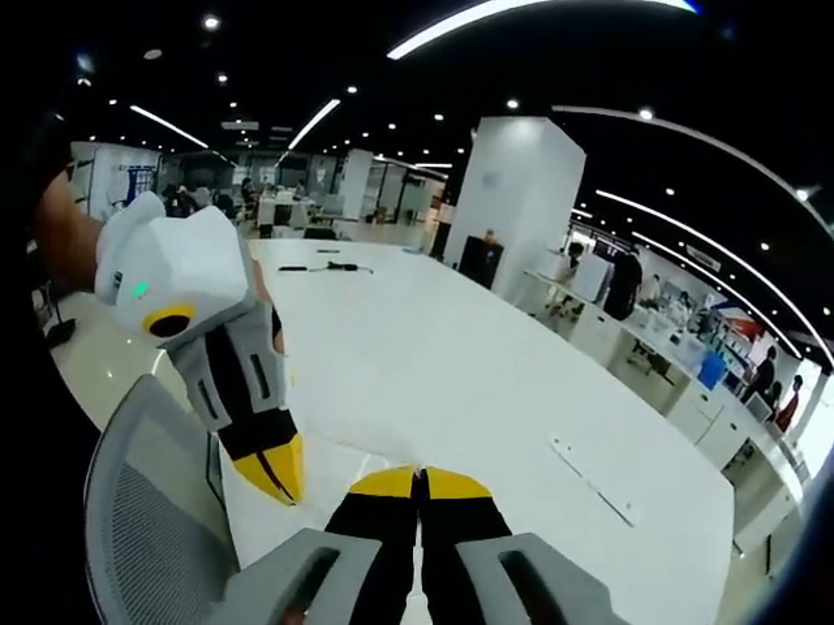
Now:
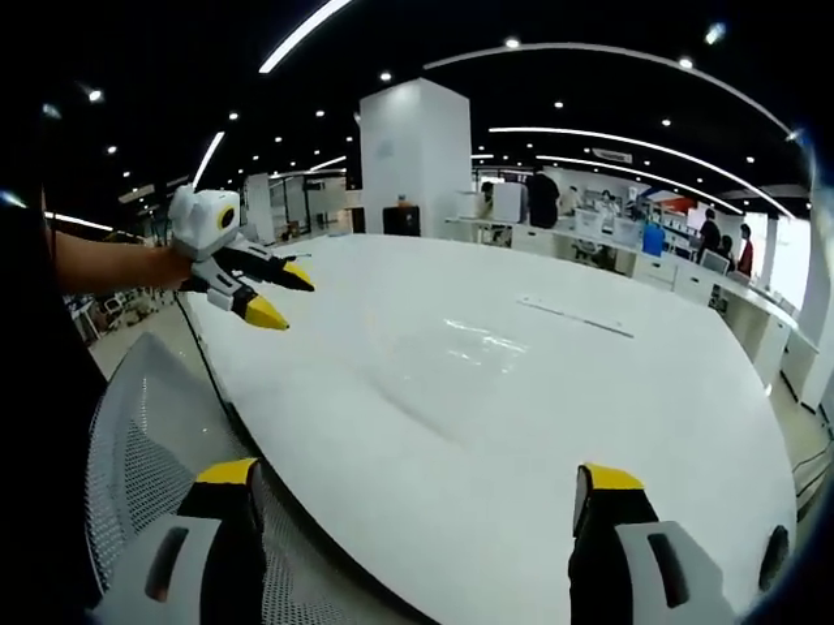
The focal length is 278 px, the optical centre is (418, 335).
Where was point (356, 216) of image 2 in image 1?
[441, 232]
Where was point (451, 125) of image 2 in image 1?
[561, 177]
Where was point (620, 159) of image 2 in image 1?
[709, 264]
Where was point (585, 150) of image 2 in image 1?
[680, 243]
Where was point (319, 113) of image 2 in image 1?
[438, 117]
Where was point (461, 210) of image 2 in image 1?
[543, 266]
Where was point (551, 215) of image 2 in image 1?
[627, 306]
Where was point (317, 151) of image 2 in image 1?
[426, 151]
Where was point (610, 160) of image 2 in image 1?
[699, 262]
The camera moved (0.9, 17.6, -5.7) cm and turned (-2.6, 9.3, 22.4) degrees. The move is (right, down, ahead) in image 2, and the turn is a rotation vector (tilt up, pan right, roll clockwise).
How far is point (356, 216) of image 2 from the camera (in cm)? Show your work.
In image 1: (441, 232)
Lens distortion: too large to triangulate
Estimated depth ≈ 332.7 cm
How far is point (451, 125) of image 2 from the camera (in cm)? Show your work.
In image 1: (561, 177)
Lens distortion: too large to triangulate
Estimated depth ≈ 264.9 cm
